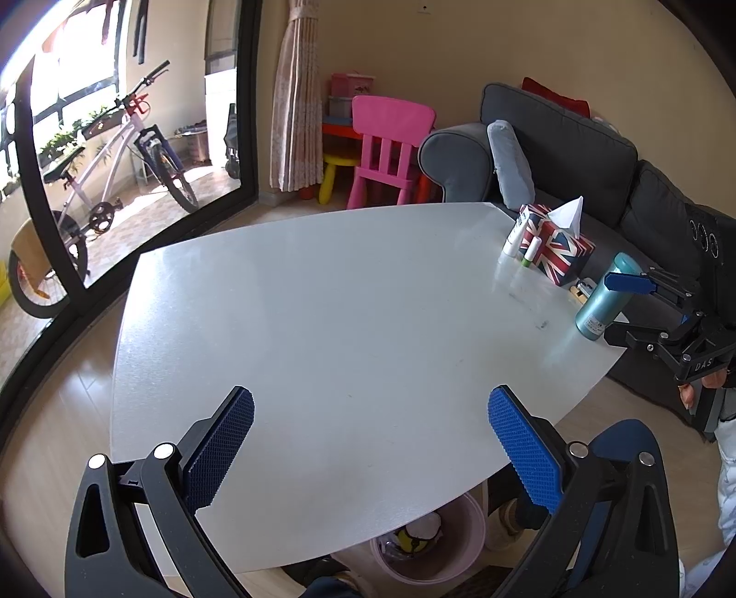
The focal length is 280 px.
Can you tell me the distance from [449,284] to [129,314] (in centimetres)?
51.8

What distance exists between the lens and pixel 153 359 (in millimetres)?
282

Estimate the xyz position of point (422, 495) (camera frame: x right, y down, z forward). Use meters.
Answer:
(0.049, 0.177, 0.229)

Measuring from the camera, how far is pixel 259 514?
196mm

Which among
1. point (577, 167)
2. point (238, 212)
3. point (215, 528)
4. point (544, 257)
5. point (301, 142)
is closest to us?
point (215, 528)

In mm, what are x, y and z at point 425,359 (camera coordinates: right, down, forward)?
(65, 59, 340)

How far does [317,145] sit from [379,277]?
1.166 metres

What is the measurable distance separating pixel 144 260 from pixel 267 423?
0.419 metres

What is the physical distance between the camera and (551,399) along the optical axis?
31.3cm

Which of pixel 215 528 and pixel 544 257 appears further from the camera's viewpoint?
pixel 544 257

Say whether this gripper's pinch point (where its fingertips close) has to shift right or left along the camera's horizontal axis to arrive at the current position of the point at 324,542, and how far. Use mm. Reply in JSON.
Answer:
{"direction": "left", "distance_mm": 42}

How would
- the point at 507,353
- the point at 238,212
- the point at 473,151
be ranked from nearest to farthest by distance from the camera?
the point at 507,353 < the point at 473,151 < the point at 238,212

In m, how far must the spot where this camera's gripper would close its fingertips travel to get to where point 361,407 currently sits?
0.172

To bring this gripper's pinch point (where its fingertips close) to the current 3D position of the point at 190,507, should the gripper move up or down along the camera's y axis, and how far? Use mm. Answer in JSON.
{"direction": "down", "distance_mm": 19}

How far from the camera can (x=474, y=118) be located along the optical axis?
123.7cm

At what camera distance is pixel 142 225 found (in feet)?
4.035

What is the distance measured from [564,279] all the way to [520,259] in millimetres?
105

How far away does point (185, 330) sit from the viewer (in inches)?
12.66

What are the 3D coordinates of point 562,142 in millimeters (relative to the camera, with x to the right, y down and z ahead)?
(814, -726, 846)

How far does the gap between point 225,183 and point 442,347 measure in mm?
1956

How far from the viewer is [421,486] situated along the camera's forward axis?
0.235 metres

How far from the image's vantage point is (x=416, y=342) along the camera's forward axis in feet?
1.170

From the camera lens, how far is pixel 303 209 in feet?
4.777

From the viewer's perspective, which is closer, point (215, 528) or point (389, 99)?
point (215, 528)

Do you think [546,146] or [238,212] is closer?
[546,146]

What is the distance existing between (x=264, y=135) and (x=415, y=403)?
1.474 metres

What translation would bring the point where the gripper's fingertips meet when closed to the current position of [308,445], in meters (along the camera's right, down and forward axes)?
(-0.062, 0.097, 0.122)
